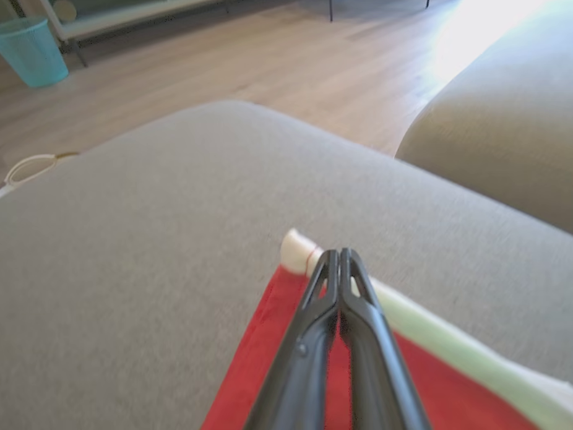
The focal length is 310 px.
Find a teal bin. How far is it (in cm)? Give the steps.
Pixel: (30, 49)
Opposite edges: (7, 62), (55, 41)
Size in pixels = sqrt((55 - 7)^2 + (62 - 41)^2) = 52 px
Physical size ≈ 22.7 cm
Depth = focal length * physical size / size in pixels = 310 * 22.7 / 52 = 135.3 cm
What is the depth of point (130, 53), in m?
1.692
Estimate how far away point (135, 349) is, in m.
0.196
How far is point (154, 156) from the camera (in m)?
0.356
